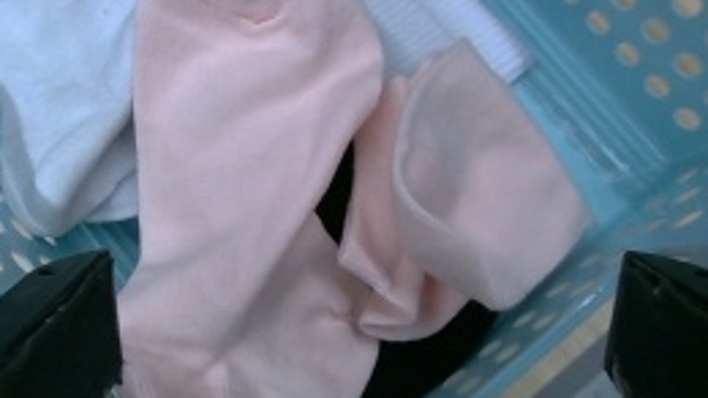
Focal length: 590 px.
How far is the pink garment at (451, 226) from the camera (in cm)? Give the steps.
Actual span ~ 7.2 cm
Edges: (381, 97), (496, 308)
Span in pixels = sqrt((496 - 381)**2 + (308 - 97)**2) = 240 px
Distance = focal length * actual span / span in pixels = 590 * 7.2 / 240 = 17.7 cm
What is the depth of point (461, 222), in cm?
18.8
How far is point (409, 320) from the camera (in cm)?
18.4
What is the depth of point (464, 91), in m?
0.179
